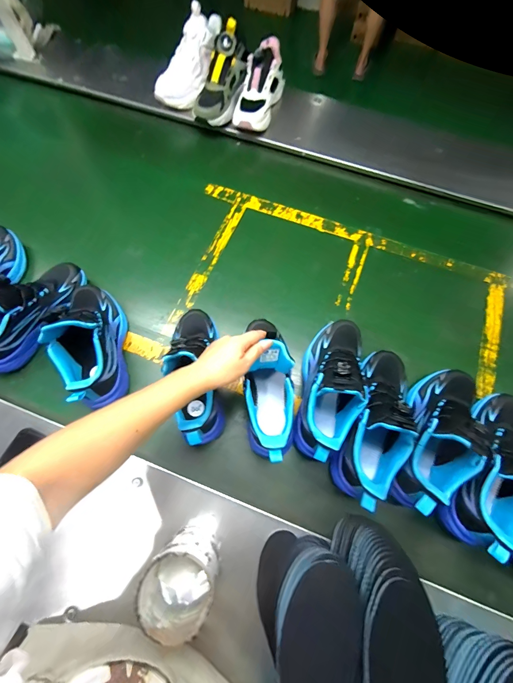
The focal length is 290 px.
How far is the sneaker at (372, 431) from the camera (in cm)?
45.7
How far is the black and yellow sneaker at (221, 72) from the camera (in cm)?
76.3
